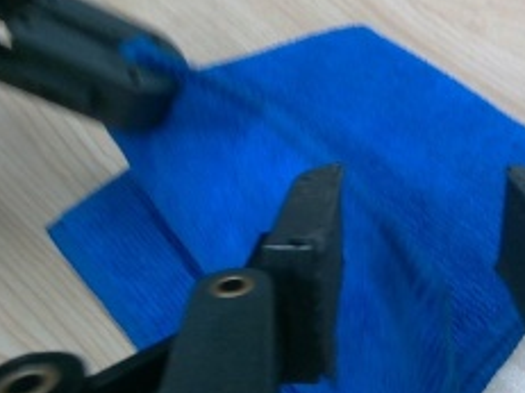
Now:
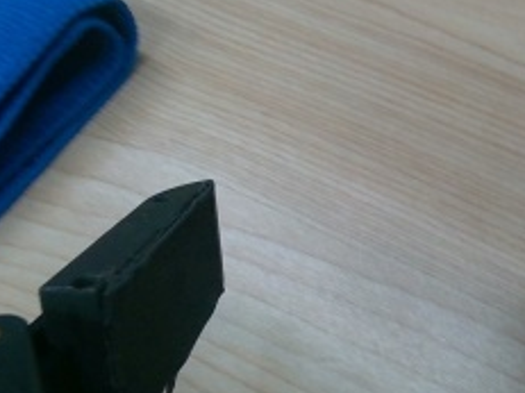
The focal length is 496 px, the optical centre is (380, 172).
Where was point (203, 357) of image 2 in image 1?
out of view
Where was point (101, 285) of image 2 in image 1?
on the gripper
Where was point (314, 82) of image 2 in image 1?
out of view
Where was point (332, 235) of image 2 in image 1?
out of view
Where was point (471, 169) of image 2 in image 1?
out of view
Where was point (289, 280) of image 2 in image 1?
out of view
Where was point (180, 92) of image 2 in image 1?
out of view
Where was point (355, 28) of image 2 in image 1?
out of view
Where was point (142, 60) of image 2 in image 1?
out of view
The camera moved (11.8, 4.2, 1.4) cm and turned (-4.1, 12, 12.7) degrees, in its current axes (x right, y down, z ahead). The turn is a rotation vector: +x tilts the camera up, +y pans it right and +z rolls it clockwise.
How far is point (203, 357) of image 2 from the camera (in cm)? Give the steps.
Match in image 1: out of view, so can't triangulate
Estimated depth ≈ 12.2 cm
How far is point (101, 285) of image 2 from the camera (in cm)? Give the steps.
Match in image 1: it moves with the camera, so can't triangulate
Estimated depth ≈ 6.0 cm
